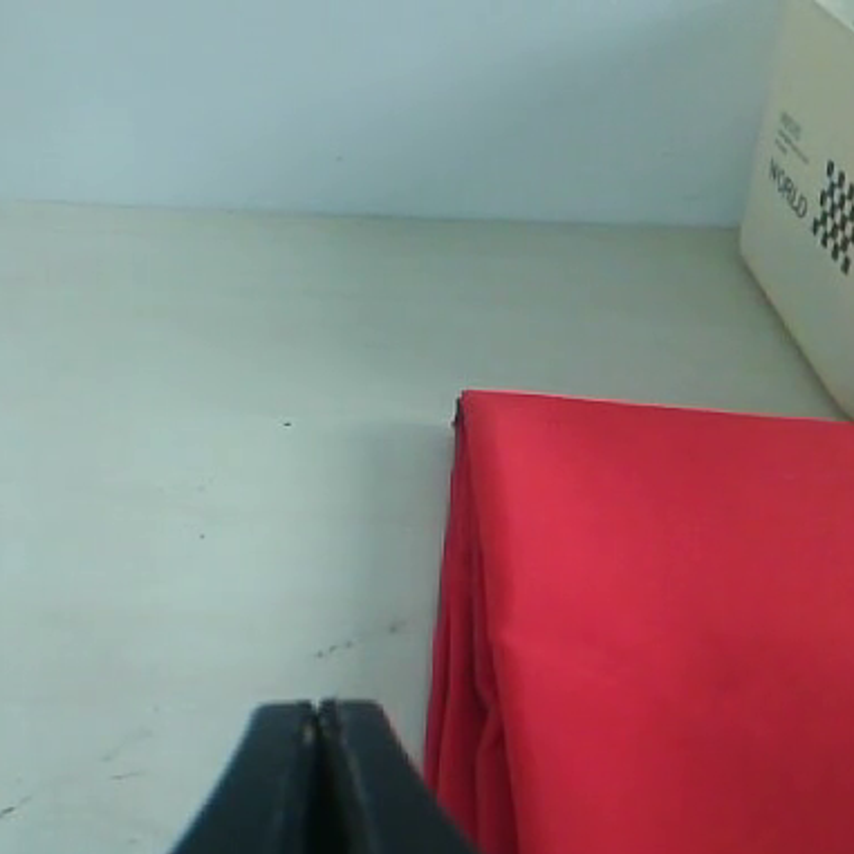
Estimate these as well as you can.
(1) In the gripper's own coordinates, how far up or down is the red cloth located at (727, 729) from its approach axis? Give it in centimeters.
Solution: You'd move 10.7 cm down.
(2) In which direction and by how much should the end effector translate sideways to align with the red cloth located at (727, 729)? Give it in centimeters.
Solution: About 12.0 cm right.
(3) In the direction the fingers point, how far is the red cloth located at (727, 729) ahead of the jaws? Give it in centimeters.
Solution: Still 17.7 cm.
